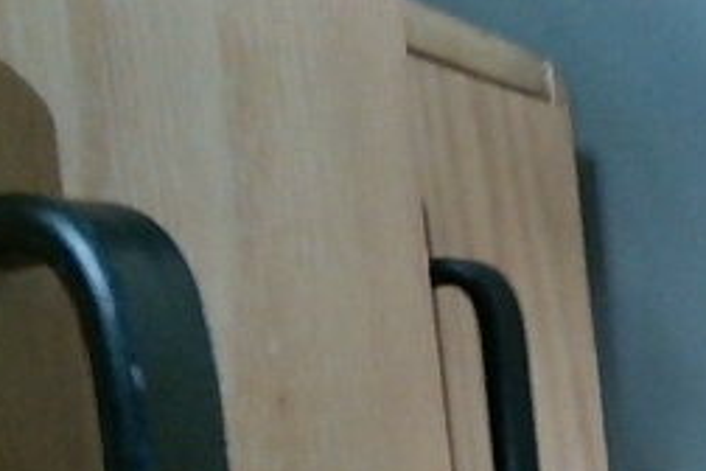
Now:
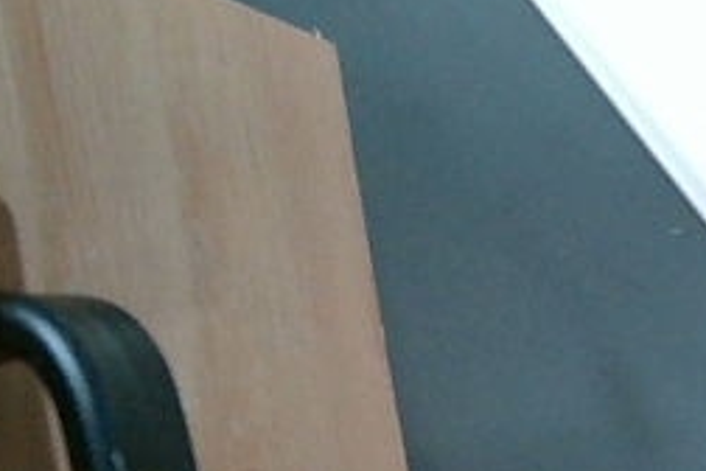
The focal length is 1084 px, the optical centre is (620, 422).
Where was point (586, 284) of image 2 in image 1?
out of view
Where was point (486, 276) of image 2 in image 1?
out of view
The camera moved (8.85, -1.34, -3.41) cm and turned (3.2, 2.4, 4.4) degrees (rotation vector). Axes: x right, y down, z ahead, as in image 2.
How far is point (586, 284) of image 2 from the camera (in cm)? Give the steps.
Same point in image 1: out of view, so can't triangulate
Estimated depth ~ 38.5 cm
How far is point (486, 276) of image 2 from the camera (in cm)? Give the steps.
Same point in image 1: out of view, so can't triangulate
Estimated depth ~ 39.9 cm
